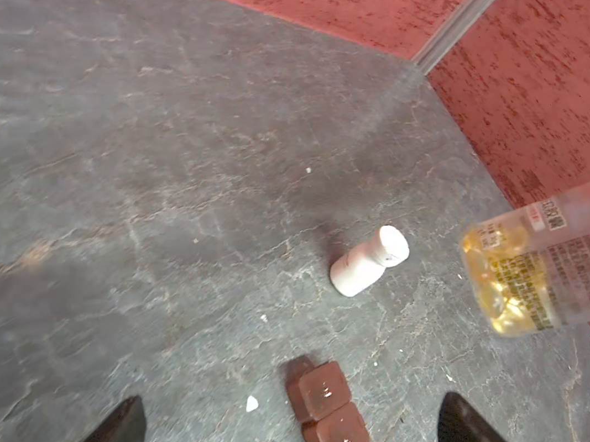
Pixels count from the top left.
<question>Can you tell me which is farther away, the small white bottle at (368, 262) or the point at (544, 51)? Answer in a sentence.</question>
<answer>Between the small white bottle at (368, 262) and the point at (544, 51), the one lying at greater depth is the point at (544, 51).</answer>
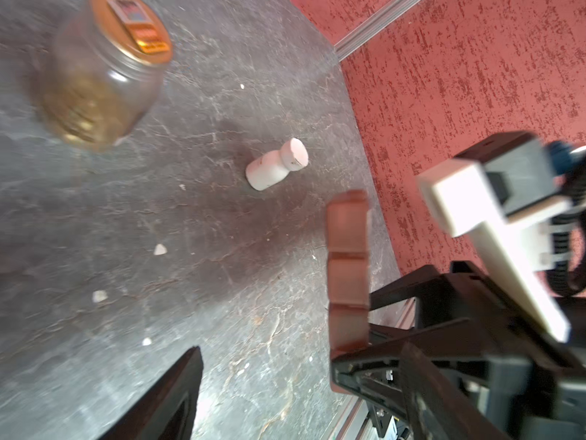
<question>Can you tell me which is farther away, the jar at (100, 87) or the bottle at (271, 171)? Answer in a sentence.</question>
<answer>Between the jar at (100, 87) and the bottle at (271, 171), the one lying at greater depth is the bottle.</answer>
